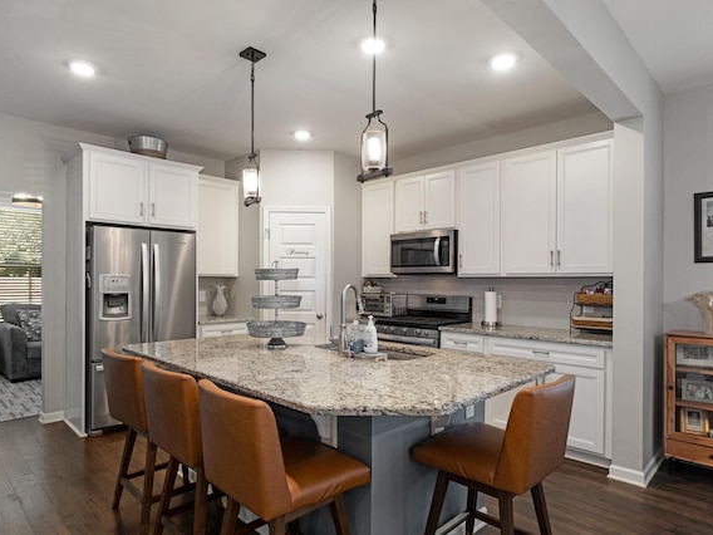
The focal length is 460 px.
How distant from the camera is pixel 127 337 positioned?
3930mm

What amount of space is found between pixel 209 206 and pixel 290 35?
102 inches

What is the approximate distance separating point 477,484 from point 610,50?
7.17ft

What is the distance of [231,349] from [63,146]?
114 inches

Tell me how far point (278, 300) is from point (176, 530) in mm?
1132

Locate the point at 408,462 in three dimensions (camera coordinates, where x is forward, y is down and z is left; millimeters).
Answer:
(1955, 824, -220)

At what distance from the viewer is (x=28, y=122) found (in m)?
4.00

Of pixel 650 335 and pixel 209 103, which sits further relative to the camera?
pixel 209 103

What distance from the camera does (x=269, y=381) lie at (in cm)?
184

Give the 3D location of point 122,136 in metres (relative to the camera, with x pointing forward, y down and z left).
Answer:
(4.43, -1.26, 2.24)

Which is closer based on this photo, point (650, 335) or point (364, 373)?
point (364, 373)

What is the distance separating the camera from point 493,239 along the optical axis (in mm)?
4007

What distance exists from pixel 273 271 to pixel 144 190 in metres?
2.23

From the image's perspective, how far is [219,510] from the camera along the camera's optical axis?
8.32 ft

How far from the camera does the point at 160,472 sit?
3074 millimetres

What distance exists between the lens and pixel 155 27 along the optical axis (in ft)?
8.29

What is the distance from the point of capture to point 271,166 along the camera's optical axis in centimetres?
481

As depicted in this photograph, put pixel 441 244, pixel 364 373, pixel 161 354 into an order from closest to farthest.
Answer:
pixel 364 373 → pixel 161 354 → pixel 441 244

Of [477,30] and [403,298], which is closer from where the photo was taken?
[477,30]

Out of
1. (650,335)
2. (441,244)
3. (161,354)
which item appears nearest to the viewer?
(161,354)

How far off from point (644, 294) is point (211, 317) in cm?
394

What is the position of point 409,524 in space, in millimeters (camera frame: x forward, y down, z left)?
(1959, 1086, -225)

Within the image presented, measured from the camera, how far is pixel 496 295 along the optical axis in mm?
4226
